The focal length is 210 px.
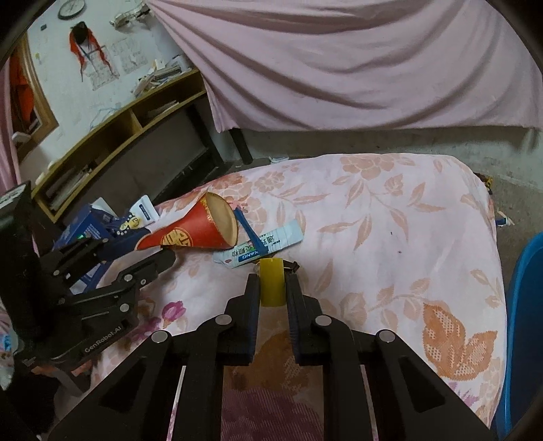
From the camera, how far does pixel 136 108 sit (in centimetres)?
67.4

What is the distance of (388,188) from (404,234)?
0.048 meters

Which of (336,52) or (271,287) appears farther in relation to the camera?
(336,52)

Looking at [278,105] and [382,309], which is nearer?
[382,309]

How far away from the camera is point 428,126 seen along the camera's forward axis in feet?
1.972

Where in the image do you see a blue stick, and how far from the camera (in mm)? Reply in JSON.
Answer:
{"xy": [248, 229], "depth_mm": 189}

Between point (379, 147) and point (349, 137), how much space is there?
167 millimetres

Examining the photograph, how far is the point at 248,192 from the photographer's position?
8.94 inches

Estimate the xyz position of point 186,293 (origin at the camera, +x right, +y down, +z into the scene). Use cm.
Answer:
(-6.8, 5.6, 15.6)

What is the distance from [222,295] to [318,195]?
0.396 feet

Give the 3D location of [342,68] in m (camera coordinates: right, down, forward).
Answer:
(0.290, -0.628, 0.615)

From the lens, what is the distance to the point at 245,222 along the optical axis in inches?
7.77

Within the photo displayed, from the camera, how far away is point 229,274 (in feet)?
0.530

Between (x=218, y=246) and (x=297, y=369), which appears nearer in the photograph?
(x=297, y=369)

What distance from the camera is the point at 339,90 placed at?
26.90 inches

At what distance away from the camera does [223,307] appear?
0.455ft

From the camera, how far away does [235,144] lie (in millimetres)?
1298

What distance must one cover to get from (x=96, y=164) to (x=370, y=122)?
1195 mm

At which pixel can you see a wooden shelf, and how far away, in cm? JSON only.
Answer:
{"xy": [112, 136], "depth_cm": 71.4}
